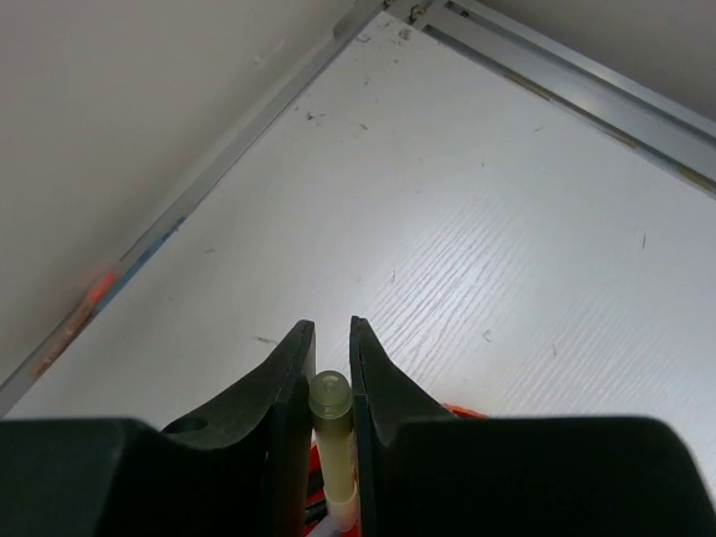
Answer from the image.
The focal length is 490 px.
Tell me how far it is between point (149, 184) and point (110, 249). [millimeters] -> Just about 62 mm.
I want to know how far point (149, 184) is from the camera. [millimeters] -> Looks like 383 mm.
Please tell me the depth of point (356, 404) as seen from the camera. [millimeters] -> That's 85 mm.
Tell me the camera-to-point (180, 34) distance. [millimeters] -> Roughly 320 mm from the viewpoint.
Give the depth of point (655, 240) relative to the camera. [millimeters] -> Roughly 317 mm from the viewpoint.
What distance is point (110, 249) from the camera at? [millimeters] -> About 391 mm.
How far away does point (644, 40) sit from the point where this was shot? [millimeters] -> Its depth is about 343 mm.
